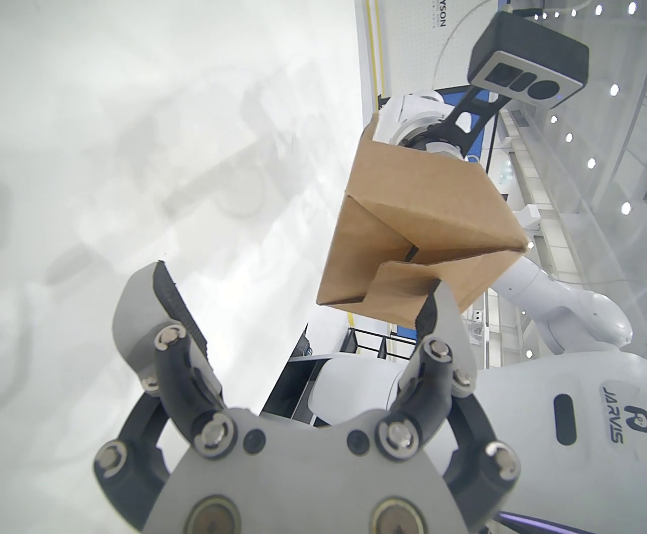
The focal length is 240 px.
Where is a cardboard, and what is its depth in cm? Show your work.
Position in the image: (405, 199)
Edge pixels: (341, 207), (518, 256)
Span in pixels = √((518 - 341)² + (256 - 207)²) = 184 px
Real span ≈ 8.0 cm
Distance = focal length × real span / span in pixels = 240 × 8.0 / 184 = 10.4 cm
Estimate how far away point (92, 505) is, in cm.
15.8
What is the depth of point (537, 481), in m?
0.269
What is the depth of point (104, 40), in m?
0.135
